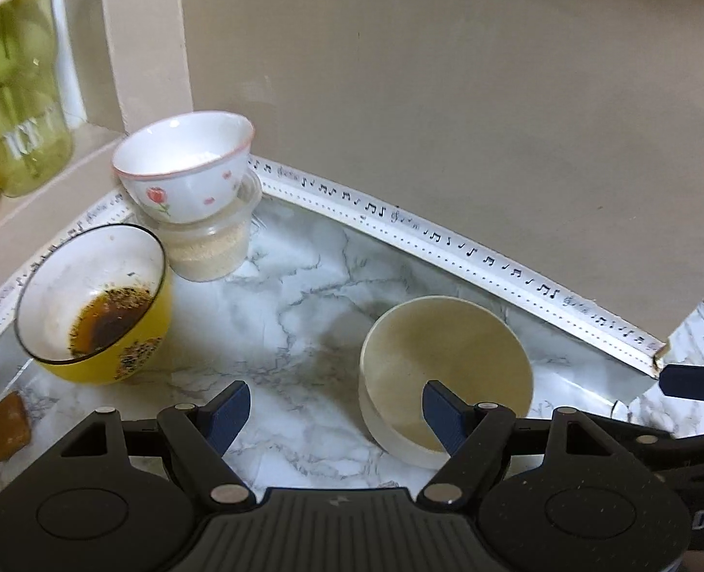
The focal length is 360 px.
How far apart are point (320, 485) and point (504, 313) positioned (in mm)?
187

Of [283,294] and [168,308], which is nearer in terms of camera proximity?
[168,308]

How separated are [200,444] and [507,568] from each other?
69 mm

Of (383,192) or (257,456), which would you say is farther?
(383,192)

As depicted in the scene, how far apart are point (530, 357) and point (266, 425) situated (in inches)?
8.70

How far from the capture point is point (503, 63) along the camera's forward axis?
168mm

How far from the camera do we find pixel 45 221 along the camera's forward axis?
0.710ft

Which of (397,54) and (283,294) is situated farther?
(283,294)

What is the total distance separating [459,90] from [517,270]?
139 mm

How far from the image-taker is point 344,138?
260 mm

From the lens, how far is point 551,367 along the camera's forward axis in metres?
0.27

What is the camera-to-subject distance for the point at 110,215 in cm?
27.4

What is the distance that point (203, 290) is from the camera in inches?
11.94

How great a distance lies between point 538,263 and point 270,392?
218 millimetres

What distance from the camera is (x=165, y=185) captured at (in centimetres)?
20.9

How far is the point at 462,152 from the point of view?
22.3 centimetres

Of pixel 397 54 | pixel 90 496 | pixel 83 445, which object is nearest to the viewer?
pixel 90 496

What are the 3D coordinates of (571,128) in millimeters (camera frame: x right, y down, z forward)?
(130, -93, 171)

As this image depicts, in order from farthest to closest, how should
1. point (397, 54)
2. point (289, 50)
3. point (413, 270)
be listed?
point (413, 270)
point (289, 50)
point (397, 54)

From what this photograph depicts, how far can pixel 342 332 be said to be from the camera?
0.29 m

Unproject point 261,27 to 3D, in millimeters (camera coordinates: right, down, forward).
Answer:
(-66, -199, 220)

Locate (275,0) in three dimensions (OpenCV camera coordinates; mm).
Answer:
(-52, -208, 199)

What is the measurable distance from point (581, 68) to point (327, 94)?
0.573 feet
